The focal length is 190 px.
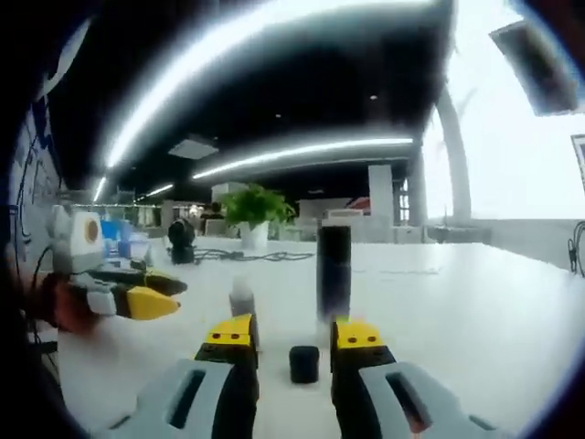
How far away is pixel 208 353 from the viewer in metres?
0.061

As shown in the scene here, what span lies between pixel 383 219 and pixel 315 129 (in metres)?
2.359

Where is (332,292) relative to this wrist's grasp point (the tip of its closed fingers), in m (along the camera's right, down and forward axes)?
(0.017, 0.007, 0.043)

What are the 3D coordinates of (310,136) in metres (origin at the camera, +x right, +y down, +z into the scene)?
(0.169, -1.681, 3.409)

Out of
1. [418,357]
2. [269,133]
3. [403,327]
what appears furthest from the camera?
[269,133]

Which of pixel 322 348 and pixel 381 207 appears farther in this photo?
pixel 381 207

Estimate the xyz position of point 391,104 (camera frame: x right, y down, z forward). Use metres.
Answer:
(1.372, -1.832, 2.288)

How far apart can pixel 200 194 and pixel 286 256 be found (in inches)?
192.94

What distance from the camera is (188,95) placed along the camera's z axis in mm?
1864

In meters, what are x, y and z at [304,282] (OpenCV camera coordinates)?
(0.007, 0.123, 0.403)

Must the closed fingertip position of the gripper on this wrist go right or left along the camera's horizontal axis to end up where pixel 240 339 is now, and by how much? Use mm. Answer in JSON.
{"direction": "left", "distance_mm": 39}

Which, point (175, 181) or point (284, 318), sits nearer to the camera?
point (284, 318)

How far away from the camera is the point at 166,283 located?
17.1cm

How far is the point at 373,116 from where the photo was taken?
8.747ft

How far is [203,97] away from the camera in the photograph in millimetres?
1990

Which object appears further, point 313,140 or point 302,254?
point 313,140

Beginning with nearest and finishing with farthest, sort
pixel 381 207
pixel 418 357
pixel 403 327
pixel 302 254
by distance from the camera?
pixel 418 357, pixel 403 327, pixel 302 254, pixel 381 207

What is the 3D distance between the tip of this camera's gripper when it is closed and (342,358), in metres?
0.063

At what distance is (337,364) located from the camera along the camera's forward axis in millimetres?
63

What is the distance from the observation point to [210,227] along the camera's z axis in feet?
10.121

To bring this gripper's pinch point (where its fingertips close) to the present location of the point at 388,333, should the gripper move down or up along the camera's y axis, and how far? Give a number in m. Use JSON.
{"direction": "down", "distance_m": 0.072}

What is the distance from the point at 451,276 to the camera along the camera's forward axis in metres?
0.339

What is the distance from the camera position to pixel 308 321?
0.766 feet

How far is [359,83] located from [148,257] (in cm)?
274.8

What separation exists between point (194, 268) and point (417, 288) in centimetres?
55.7

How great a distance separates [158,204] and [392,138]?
5.881 meters

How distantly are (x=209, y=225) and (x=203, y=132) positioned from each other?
5.596 feet
